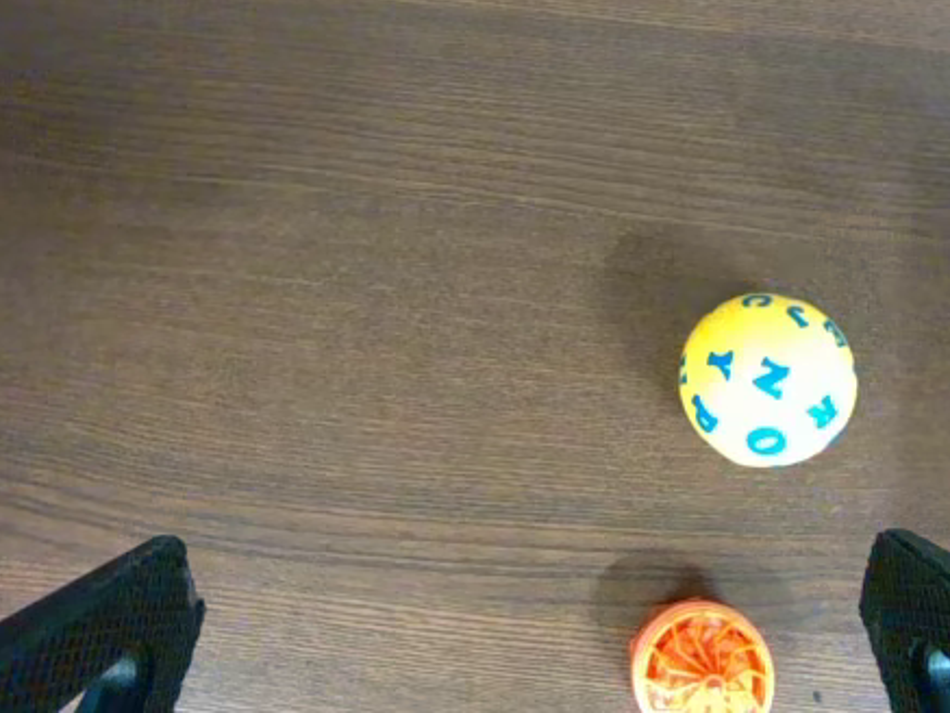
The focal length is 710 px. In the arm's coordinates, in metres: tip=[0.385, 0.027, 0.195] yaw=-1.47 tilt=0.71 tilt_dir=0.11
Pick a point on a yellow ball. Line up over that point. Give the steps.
Yellow ball: at (768, 383)
Where the gripper would land: (536, 530)
Gap right in the picture ≈ 0.080 m
Gap up in the picture ≈ 0.051 m
Picture right, in the arm's axes = (cos(yaw), sin(yaw)) = (cos(-1.47), sin(-1.47)) = (0.101, -0.995)
Picture up, in the arm's axes = (-sin(yaw), cos(yaw)) = (0.995, 0.101)
Move = gap right × picture right + gap up × picture up = 0.080 × (0.101, -0.995) + 0.051 × (0.995, 0.101) = (0.059, -0.074) m
Goal = tip + move = (0.385, 0.027) + (0.059, -0.074) = (0.444, -0.047) m
Distance to move = √(0.059² + (-0.074)²) = 0.095 m
Already lined up (within 0.02 m)? 0.095 ≥ 0.02, so no
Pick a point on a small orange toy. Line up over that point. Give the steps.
Small orange toy: at (701, 657)
Where the gripper would land: (536, 530)
Gap right in the picture ≈ 0.061 m
Gap up in the picture ≈ -0.044 m
Picture right, in the arm's axes = (cos(yaw), sin(yaw)) = (cos(-1.47), sin(-1.47)) = (0.101, -0.995)
Picture up, in the arm's axes = (-sin(yaw), cos(yaw)) = (0.995, 0.101)
Move = gap right × picture right + gap up × picture up = 0.061 × (0.101, -0.995) + (-0.044) × (0.995, 0.101) = (-0.038, -0.065) m
Goal = tip + move = (0.385, 0.027) + (-0.038, -0.065) = (0.347, -0.038) m
Distance to move = √((-0.038)² + (-0.065)²) = 0.075 m
Already lined up (within 0.02 m)? 0.075 ≥ 0.02, so no
